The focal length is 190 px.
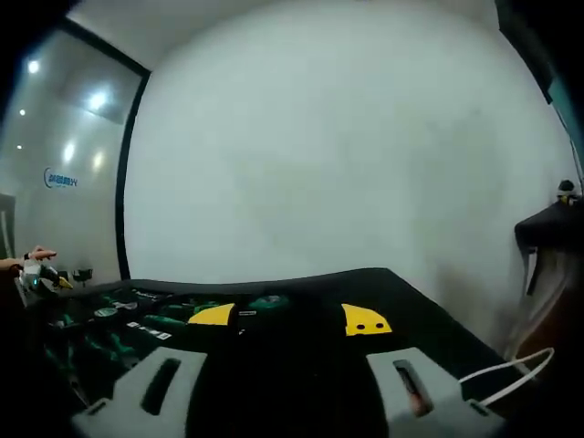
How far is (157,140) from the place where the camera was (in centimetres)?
78.6

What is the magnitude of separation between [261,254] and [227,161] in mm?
351

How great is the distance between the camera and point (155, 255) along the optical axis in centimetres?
75.3

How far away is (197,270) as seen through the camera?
0.684 metres

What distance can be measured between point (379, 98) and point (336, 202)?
16.13 inches

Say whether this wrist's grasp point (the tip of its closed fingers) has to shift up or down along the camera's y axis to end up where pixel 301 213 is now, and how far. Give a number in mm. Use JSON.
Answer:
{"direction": "up", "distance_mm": 72}

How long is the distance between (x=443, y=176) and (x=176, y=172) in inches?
40.40

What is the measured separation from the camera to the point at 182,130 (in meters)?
0.735

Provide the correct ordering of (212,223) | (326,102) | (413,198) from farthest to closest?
(212,223) > (326,102) > (413,198)

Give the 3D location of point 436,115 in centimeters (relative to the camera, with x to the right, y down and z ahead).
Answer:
(52.3, -36.6, 46.3)

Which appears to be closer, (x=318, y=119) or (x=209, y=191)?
(x=318, y=119)

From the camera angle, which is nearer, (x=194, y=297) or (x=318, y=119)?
(x=194, y=297)

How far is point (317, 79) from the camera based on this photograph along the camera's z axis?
58.4cm

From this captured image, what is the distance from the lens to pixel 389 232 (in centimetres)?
51.7

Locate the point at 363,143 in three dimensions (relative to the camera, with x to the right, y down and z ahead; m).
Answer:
(0.232, -0.233, 0.541)

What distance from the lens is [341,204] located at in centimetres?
55.6

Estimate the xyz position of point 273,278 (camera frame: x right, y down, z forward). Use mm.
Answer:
(-52, 196, 605)

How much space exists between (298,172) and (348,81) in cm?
40.3

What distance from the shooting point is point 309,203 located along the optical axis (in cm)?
58.2

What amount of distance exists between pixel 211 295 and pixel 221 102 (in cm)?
74.4

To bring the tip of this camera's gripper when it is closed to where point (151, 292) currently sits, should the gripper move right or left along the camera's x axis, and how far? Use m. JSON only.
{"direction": "left", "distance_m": 0.360}

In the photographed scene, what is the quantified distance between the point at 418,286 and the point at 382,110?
58.5 cm

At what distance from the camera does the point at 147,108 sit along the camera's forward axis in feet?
2.812

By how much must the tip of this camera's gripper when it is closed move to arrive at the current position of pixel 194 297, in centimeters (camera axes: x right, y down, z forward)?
(-21.2, 11.2, 22.5)

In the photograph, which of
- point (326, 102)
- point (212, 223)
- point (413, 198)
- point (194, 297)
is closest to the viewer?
point (194, 297)

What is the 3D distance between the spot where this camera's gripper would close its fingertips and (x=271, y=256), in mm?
489

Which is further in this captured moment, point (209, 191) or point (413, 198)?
point (209, 191)
